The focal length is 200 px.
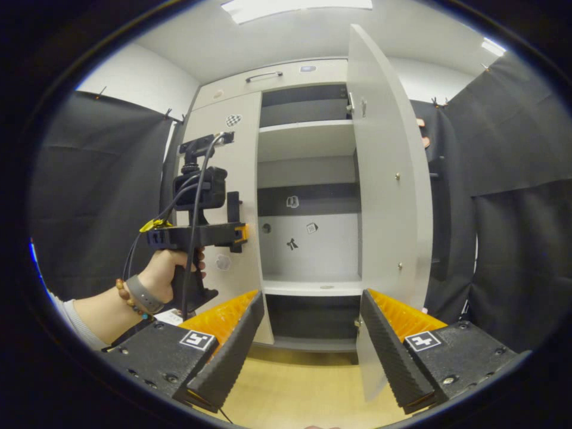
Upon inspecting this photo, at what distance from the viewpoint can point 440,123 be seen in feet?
2.428

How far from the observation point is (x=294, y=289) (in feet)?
1.474

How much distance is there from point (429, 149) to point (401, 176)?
3.216ft

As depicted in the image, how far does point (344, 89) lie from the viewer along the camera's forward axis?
0.410 metres

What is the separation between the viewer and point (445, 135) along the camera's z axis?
2.395ft

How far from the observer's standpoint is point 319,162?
663mm

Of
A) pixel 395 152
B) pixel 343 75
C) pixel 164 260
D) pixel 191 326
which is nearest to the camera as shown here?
pixel 191 326

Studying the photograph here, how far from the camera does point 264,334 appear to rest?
1.490ft

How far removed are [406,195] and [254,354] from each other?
2.610 ft

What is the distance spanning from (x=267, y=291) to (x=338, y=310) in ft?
1.184

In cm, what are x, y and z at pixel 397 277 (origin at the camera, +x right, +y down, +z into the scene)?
(11.1, 7.2, 15.8)

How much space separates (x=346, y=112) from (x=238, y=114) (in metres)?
0.356

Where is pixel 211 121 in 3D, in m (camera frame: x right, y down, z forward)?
(-0.220, -0.298, 0.455)

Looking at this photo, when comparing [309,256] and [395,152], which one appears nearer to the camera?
[395,152]

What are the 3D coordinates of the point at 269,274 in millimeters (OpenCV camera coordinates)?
(-72, 266, 716)

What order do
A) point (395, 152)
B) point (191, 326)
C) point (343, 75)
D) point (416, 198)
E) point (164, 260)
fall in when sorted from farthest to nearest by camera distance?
point (343, 75) → point (164, 260) → point (395, 152) → point (416, 198) → point (191, 326)

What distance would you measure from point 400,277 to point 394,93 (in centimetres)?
20.5

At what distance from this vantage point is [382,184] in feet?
0.699

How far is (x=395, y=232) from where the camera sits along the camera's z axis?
0.569ft

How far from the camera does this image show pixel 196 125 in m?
0.469

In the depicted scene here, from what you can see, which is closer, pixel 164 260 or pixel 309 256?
pixel 164 260

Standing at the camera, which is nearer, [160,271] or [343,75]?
[160,271]

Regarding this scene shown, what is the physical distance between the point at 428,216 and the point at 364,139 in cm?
23.7
